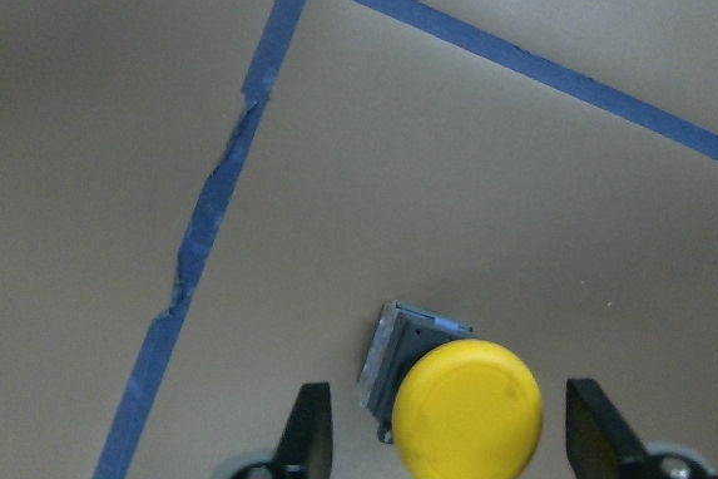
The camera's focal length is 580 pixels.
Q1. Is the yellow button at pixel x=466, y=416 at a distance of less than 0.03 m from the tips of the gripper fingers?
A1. Yes.

